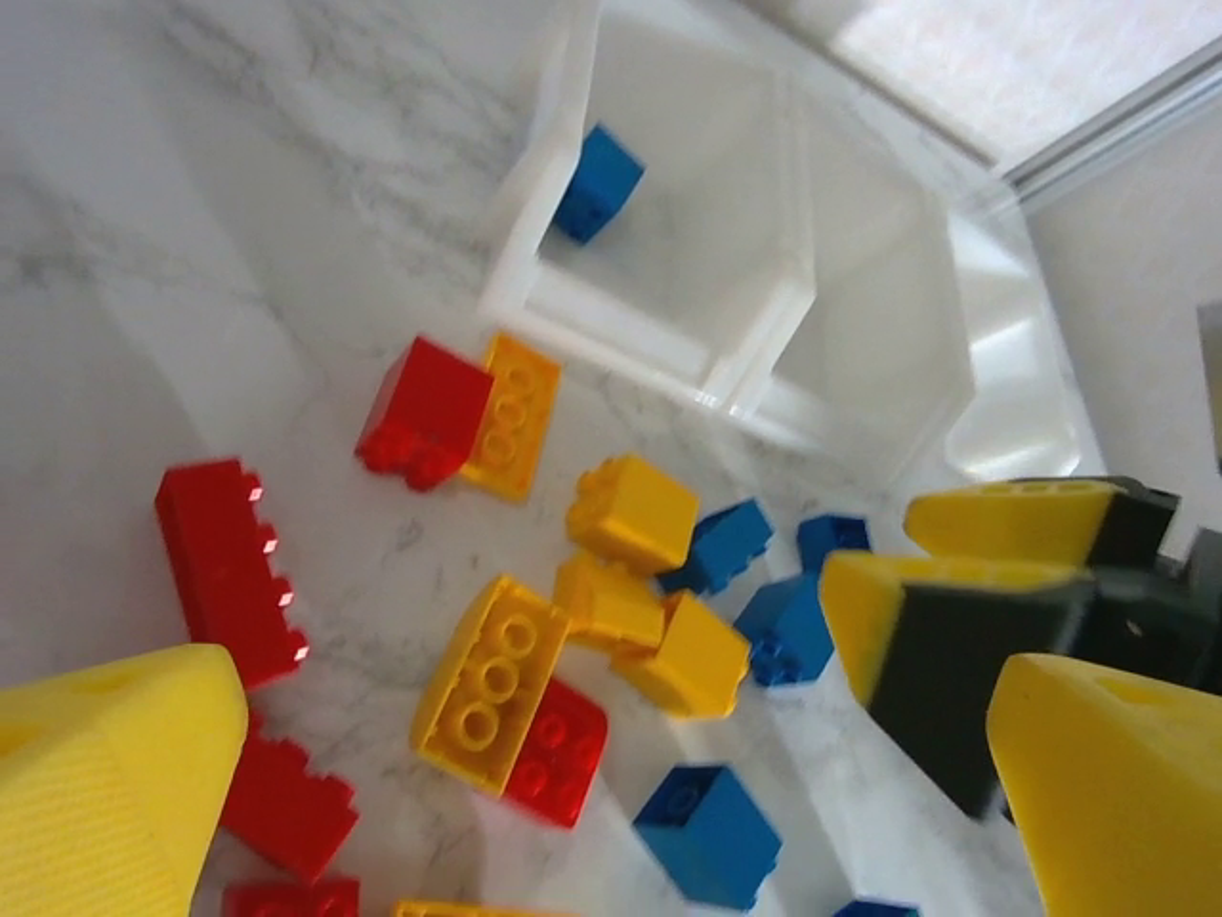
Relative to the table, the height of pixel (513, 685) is twenty-two millimetres.
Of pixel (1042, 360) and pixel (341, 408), pixel (341, 408) is lower.
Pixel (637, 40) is fifty-five millimetres above the table.
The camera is two hundred fifty-one millimetres above the table.
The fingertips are one hundred seventy millimetres off the table.
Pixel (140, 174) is zero millimetres above the table.
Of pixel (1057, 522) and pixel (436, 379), pixel (436, 379) is lower.
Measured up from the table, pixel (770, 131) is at seventy-five millimetres.
